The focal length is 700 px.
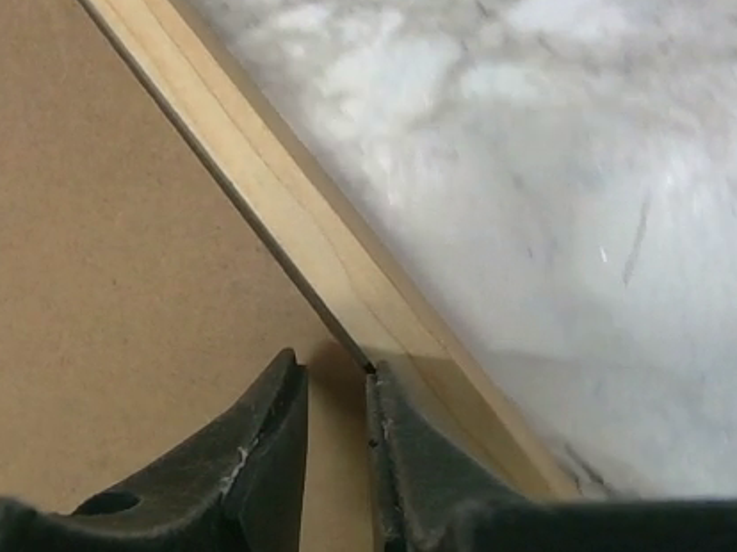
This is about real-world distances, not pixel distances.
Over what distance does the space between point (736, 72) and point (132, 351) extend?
15.1 centimetres

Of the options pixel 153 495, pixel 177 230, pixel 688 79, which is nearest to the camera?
pixel 153 495

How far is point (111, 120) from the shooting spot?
173mm

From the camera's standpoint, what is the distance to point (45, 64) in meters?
0.176

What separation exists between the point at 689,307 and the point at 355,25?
0.097 metres

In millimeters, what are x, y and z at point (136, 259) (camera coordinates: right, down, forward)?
(-58, -4, 173)

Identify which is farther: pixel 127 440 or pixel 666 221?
pixel 127 440

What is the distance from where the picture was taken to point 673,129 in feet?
0.478

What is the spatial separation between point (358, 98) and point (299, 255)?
0.132 feet

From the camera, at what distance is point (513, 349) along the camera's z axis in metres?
0.159

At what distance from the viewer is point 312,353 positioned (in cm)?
16.3

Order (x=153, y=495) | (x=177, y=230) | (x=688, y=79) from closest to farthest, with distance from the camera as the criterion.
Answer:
(x=153, y=495), (x=688, y=79), (x=177, y=230)

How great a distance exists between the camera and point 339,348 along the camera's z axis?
162mm

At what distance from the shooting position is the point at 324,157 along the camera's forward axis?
0.549 ft

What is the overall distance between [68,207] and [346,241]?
3.04 inches

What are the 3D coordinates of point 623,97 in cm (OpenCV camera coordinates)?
(5.4, -3.8, 14.8)

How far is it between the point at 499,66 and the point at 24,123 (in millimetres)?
121

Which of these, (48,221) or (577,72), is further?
(48,221)

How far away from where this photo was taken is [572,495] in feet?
0.495

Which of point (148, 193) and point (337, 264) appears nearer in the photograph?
point (337, 264)

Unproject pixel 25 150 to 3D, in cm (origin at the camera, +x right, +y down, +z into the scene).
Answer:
(-8.9, -3.3, 17.9)

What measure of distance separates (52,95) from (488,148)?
0.110m

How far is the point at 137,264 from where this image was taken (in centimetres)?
17.3
